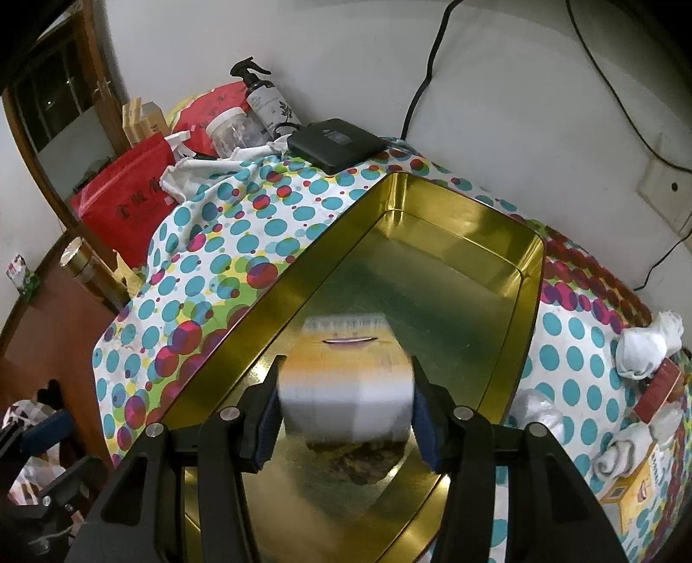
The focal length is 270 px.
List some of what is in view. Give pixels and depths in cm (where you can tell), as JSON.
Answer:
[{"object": "small orange-and-white box", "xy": [344, 381], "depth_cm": 9.6}, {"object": "gold tin tray", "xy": [526, 277]}]

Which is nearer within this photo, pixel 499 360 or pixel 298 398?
pixel 298 398

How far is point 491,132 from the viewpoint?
24.2 centimetres

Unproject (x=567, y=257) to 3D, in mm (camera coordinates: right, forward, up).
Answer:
(265, 235, 43)

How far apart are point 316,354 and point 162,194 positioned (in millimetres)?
380

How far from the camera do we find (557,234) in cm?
25.5

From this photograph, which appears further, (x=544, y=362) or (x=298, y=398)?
(x=544, y=362)

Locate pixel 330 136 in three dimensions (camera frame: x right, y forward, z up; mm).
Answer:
(-22, 332, 224)

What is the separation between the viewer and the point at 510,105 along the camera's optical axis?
0.653 feet

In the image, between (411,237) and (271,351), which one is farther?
(411,237)

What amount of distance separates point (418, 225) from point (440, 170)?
126 mm

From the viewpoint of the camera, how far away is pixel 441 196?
0.732ft

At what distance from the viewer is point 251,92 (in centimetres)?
33.3

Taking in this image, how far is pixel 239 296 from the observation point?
22.6 centimetres

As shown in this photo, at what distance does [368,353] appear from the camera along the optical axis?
4.24 inches

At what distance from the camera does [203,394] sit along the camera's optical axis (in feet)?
0.480

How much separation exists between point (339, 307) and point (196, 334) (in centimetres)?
12.9

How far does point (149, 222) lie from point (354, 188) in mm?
308
